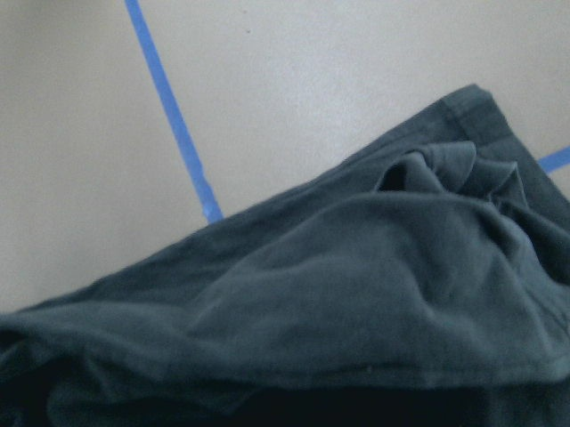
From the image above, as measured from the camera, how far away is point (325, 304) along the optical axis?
155mm

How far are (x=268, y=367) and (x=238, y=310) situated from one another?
0.082 feet

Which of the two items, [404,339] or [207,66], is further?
[207,66]

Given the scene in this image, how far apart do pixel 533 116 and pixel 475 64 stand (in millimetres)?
52

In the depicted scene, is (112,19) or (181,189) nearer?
(181,189)

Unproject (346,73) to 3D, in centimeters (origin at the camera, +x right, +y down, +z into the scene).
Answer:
(4.2, -9.7, 28.7)

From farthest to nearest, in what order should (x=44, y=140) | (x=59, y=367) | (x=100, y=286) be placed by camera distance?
(x=44, y=140) > (x=100, y=286) > (x=59, y=367)

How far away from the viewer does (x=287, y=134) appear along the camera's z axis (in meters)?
0.272

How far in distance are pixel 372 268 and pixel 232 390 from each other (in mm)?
82

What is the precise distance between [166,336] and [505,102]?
9.64 inches

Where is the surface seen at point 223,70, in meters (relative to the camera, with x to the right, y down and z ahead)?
(-0.046, -0.103, 0.299)

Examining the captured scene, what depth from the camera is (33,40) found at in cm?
33.2

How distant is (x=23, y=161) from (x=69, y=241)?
0.076 metres

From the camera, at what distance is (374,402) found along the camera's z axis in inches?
7.26

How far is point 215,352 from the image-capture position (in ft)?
0.521

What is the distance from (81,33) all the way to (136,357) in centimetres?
28.0

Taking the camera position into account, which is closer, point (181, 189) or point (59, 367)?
point (59, 367)

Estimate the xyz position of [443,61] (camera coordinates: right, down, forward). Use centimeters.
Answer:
(10.8, -10.3, 28.2)

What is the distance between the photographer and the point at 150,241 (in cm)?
25.2

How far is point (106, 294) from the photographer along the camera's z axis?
23.4cm

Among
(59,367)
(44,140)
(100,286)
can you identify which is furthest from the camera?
(44,140)

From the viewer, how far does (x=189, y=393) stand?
0.179 metres

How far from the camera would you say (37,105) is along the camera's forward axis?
304 mm
